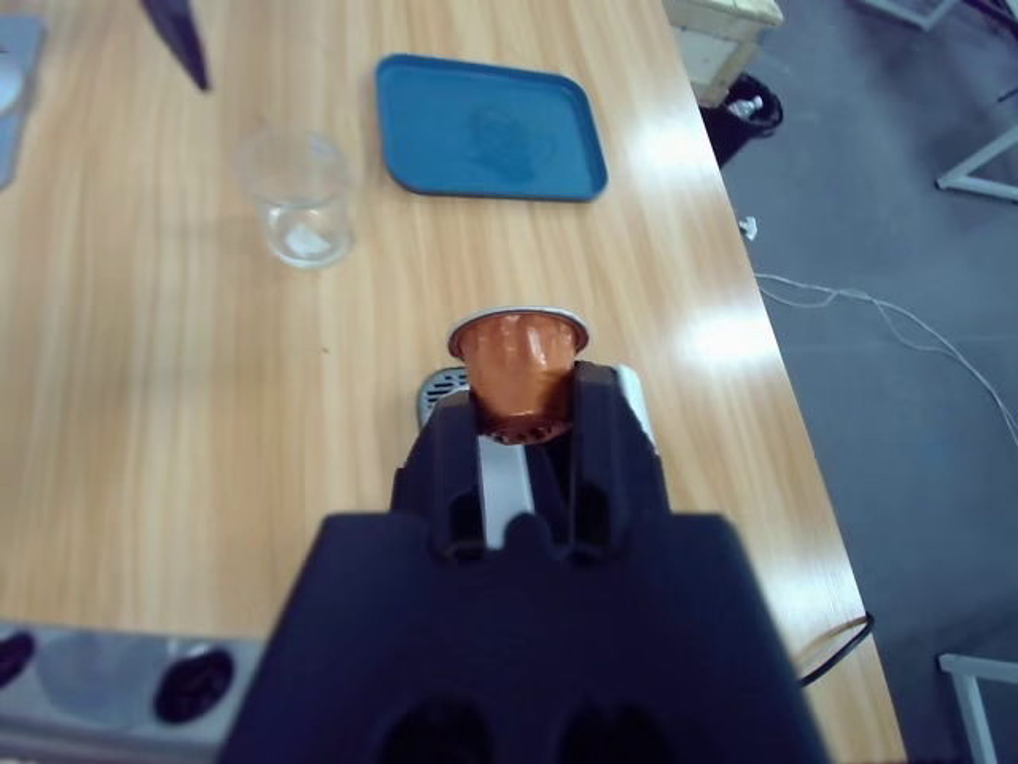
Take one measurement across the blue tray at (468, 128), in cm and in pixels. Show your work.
Actual size ≈ 23.3 cm
Opposite edges: (381, 122), (596, 133)
Apparent size = √((596 − 381)² + (133 − 122)²) = 215 px
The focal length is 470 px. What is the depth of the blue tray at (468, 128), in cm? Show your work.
Depth = focal length × actual size / apparent size = 470 × 23.3 / 215 = 50.9 cm
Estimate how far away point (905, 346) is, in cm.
170.3
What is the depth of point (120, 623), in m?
0.30
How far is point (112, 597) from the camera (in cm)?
30.0
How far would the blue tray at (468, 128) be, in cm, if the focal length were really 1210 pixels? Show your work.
Depth = focal length × actual size / apparent size = 1210 × 23.3 / 215 = 131.1 cm
